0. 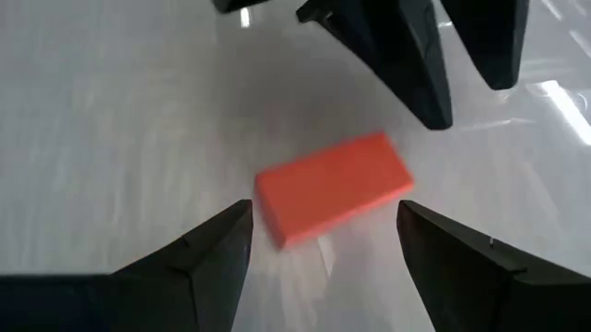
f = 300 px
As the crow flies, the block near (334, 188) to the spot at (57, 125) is 12.2 cm.
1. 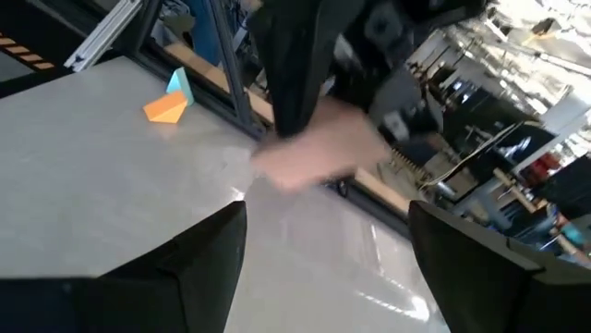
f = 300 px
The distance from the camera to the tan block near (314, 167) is 12.8 cm.
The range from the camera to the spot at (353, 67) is 17.6 cm.
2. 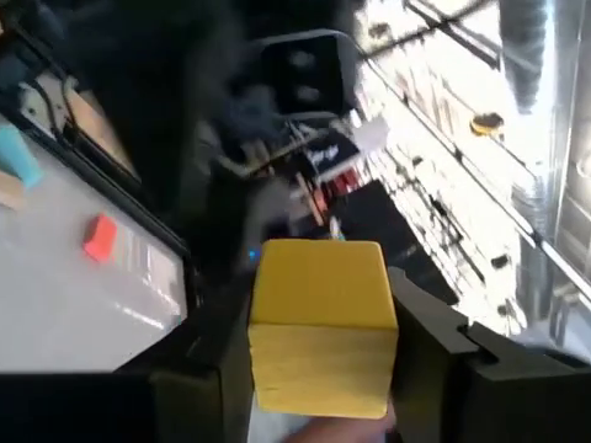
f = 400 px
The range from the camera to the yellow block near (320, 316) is 8.4 cm.
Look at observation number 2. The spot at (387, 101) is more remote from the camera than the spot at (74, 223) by 358.4 cm.
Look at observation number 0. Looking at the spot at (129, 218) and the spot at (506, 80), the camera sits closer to the spot at (129, 218).
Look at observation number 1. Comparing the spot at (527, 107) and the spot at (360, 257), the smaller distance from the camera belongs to the spot at (360, 257).
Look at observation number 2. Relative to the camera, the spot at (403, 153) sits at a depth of 402.5 cm.
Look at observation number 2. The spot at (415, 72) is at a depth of 384.6 cm.
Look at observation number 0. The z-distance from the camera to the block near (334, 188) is 12.8 cm.
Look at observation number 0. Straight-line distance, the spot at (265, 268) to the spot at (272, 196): 2.9 cm.
